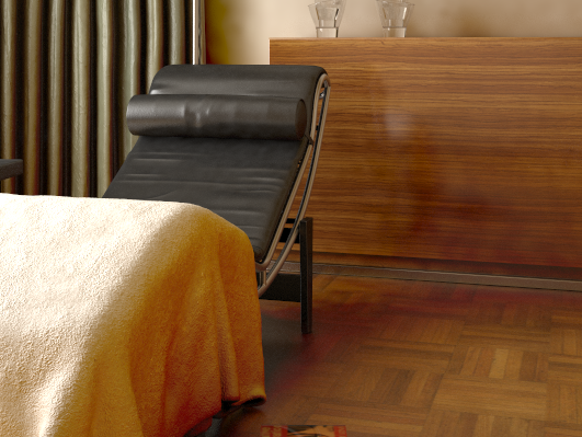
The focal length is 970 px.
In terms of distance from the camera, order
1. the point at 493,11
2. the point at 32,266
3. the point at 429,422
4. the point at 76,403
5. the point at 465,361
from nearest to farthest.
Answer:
the point at 76,403
the point at 32,266
the point at 429,422
the point at 465,361
the point at 493,11

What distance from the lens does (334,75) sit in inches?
142

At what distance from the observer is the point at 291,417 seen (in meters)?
2.32

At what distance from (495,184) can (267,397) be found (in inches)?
56.4

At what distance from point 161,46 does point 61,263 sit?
214 cm

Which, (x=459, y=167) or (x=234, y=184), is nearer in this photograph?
(x=234, y=184)

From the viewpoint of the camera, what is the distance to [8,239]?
1.97 m

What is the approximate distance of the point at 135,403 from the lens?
1743mm

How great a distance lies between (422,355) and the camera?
9.11 ft

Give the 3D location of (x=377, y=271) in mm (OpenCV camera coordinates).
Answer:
(323, 192, 3692)

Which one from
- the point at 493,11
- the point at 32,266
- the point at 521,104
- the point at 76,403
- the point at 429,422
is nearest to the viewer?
the point at 76,403

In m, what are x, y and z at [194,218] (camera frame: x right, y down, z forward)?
(-0.20, 0.00, 2.07)

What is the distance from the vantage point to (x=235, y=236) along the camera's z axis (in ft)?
7.56

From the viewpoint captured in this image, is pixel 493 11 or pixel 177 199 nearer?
pixel 177 199

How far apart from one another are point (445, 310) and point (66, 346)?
179cm

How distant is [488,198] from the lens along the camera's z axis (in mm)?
3524

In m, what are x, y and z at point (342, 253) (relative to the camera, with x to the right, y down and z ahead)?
(0.19, 0.13, 3.74)

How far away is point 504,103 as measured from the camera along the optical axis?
3.45m

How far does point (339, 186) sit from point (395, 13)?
0.69 metres

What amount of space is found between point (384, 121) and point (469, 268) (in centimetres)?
62

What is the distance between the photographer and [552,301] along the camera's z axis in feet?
11.0

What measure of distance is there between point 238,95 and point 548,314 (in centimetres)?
122
